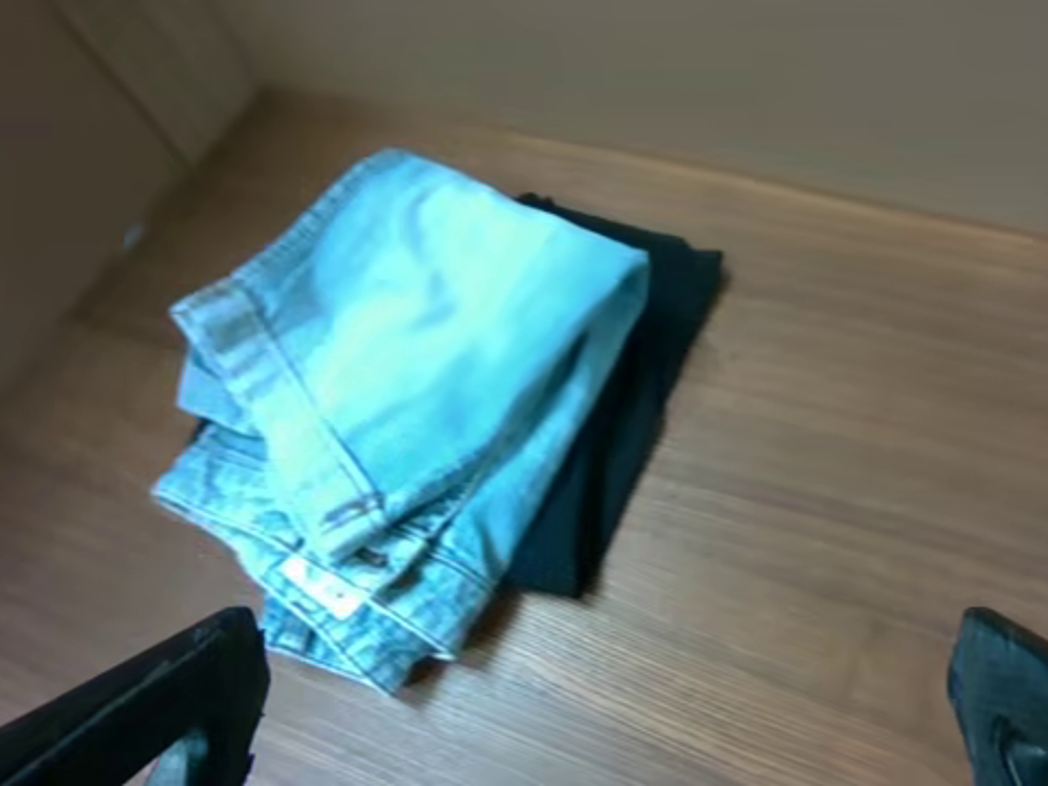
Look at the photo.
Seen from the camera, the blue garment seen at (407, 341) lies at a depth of 416 mm.
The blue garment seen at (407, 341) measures 234 mm across.
